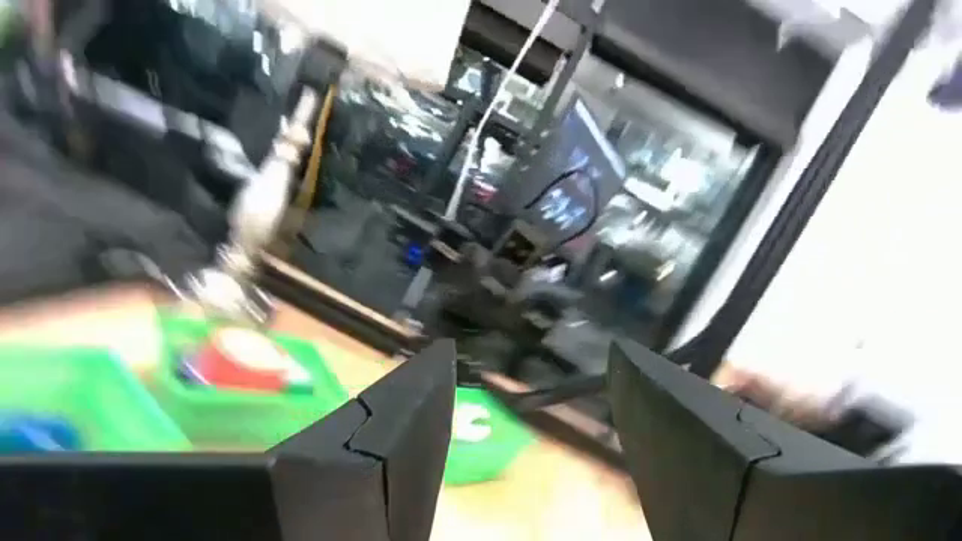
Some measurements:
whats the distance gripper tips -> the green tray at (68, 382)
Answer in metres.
0.370 m

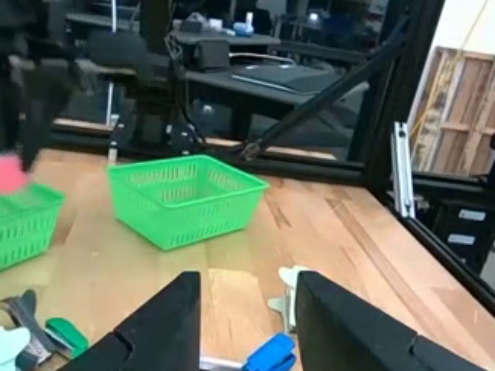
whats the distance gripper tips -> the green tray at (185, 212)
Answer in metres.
0.387 m

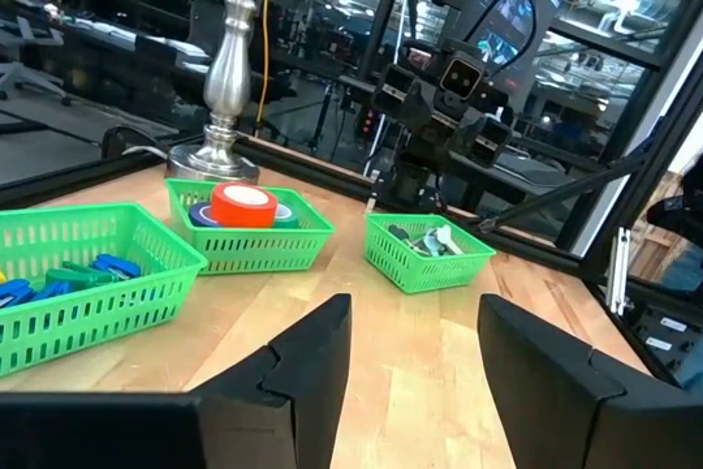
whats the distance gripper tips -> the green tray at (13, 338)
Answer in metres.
0.251 m

